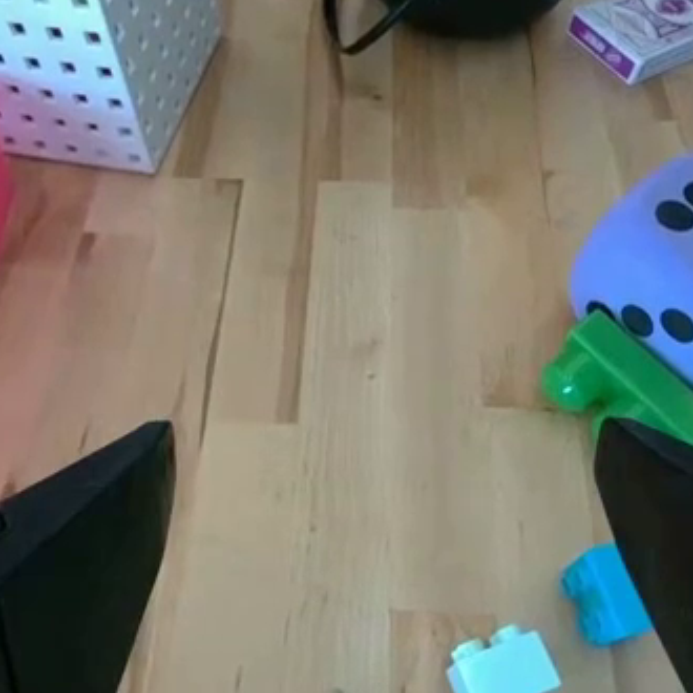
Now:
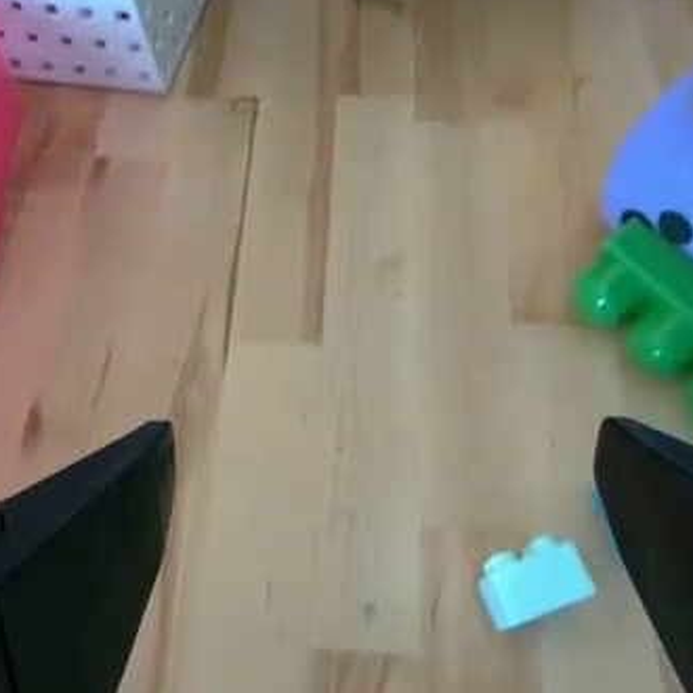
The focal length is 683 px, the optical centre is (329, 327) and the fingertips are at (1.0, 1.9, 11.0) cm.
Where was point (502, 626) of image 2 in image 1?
out of view
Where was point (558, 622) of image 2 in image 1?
out of view
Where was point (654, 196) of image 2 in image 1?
[616, 290]
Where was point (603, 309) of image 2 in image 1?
[570, 397]
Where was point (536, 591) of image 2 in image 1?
[502, 680]
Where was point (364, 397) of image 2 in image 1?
[337, 477]
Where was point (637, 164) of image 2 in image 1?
[601, 260]
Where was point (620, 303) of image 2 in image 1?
[586, 391]
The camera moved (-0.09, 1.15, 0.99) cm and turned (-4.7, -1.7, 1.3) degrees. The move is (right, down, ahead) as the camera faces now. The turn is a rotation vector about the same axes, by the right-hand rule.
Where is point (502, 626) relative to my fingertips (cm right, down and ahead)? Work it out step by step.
Same point in image 1: out of view, so can't triangulate
Depth: about 24.0 cm
Right of the camera: about 6.2 cm
Down from the camera: about 10.6 cm
From the fingertips = (right, down, depth) - fingertips = (6.2, 10.6, 24.0) - (1.0, 1.9, 11.0) = (5.2, 8.7, 13.0) cm
Between the fingers? no
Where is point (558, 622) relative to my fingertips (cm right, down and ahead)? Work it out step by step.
Same point in image 1: out of view, so can't triangulate
Depth: about 25.6 cm
Right of the camera: about 8.7 cm
Down from the camera: about 11.2 cm
From the fingertips = (right, down, depth) - fingertips = (8.7, 11.2, 25.6) - (1.0, 1.9, 11.0) = (7.7, 9.3, 14.6) cm
Between the fingers? no
